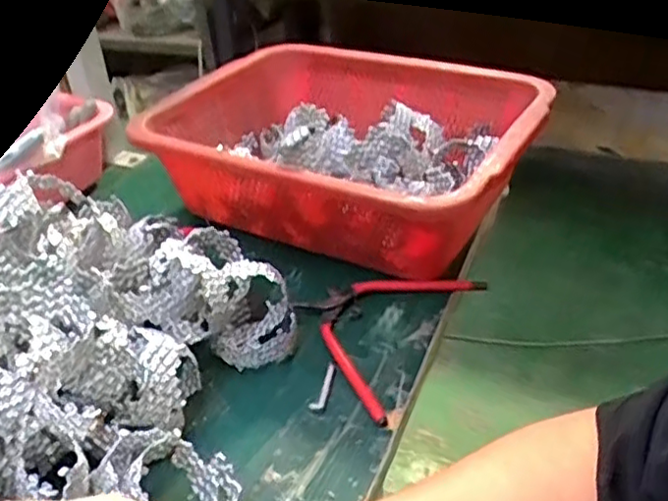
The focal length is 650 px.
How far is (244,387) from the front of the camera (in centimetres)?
45.2

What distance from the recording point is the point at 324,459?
39.7 cm

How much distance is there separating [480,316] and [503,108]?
0.978m

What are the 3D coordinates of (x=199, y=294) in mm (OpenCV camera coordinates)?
(-89, 29, 429)

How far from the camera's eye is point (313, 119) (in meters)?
0.638

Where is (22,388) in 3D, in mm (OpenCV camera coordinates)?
(-159, 70, 328)

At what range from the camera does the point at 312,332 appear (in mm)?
483

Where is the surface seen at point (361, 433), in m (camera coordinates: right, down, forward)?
(0.017, 0.117, 0.410)

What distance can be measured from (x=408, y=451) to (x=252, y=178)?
854mm

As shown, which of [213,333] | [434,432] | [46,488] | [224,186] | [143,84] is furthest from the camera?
[143,84]

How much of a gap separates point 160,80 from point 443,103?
154.5 cm

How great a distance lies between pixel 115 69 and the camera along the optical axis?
2248mm

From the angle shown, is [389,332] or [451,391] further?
[451,391]

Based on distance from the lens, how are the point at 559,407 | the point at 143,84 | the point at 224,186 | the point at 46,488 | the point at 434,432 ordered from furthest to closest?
1. the point at 143,84
2. the point at 559,407
3. the point at 434,432
4. the point at 224,186
5. the point at 46,488

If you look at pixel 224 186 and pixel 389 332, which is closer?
pixel 389 332

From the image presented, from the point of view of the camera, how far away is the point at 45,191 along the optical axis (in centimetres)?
45.1

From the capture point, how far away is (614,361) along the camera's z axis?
1.313 m

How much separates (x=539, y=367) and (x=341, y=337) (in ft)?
3.360

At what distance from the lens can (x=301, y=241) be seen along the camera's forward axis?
1.826ft

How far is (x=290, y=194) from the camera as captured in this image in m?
0.504

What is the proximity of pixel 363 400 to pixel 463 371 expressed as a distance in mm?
977

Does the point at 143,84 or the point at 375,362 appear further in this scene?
the point at 143,84

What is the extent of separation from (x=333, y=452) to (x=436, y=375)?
94.8 cm
